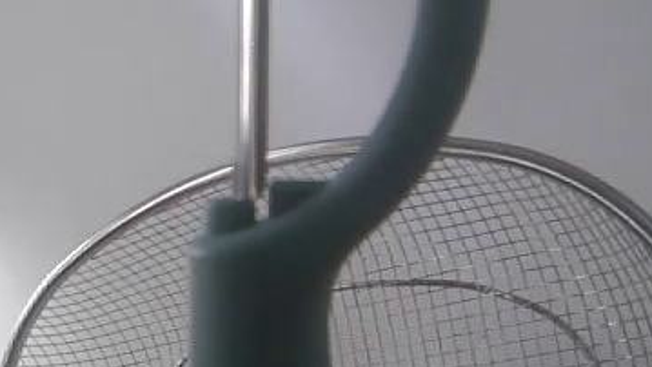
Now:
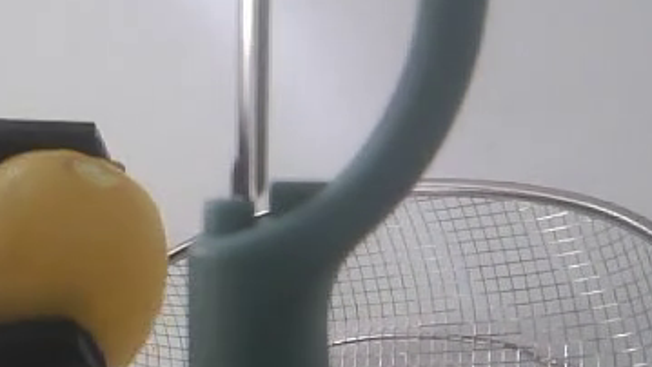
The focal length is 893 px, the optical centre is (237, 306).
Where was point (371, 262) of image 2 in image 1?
hidden
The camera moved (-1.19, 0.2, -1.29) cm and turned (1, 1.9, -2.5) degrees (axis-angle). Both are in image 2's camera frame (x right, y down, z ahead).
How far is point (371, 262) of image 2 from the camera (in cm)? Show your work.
Match in image 1: hidden, so can't triangulate
Depth by eye: about 44.2 cm
